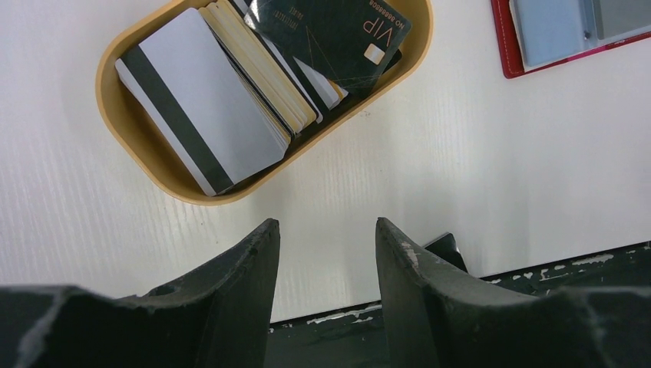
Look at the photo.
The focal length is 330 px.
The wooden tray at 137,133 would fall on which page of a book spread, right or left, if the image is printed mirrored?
right
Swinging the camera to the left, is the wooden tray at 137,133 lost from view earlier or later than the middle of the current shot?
later
